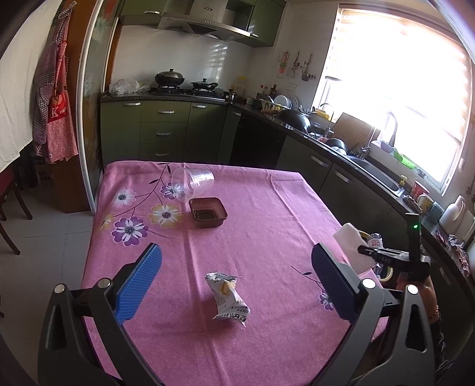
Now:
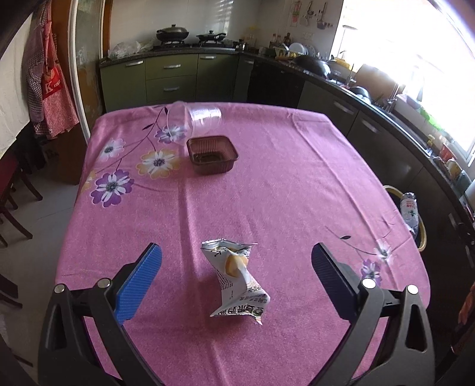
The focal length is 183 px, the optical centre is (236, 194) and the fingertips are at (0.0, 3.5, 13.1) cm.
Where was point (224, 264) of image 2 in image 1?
[220, 288]
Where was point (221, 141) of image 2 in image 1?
[214, 201]
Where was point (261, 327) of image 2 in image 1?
[245, 331]
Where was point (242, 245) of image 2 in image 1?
[231, 277]
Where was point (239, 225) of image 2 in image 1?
[227, 263]
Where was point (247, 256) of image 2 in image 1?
[234, 283]
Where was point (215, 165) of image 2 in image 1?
[210, 221]
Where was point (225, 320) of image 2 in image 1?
[220, 325]
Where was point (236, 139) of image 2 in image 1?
[225, 199]
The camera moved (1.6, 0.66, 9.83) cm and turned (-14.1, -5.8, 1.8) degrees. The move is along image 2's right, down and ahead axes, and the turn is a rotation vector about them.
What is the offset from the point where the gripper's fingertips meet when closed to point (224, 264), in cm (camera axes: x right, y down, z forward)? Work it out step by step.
Same point in image 1: (220, 288)
Lens distortion: too large to triangulate
Estimated depth ≈ 14.8 cm
Right of the camera ≈ -1.0 cm
Down from the camera ≈ 6.0 cm
From the fingertips = (right, down, depth) - fingertips = (-1.0, 6.0, 14.8) - (0.0, 3.5, 13.1) = (-1.0, 2.5, 1.7) cm
Would the fingertips close on that exact spot? no
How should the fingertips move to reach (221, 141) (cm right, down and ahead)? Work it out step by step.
Same point in image 1: (214, 201)
Lens distortion: too large to triangulate
Estimated depth ≈ 29.0 cm
Right of the camera ≈ -2.4 cm
Down from the camera ≈ -8.8 cm
From the fingertips = (right, down, depth) - fingertips = (-2.4, -8.8, 29.0) - (0.0, 3.5, 13.1) = (-2.4, -12.3, 15.9) cm
Would the fingertips close on that exact spot? no
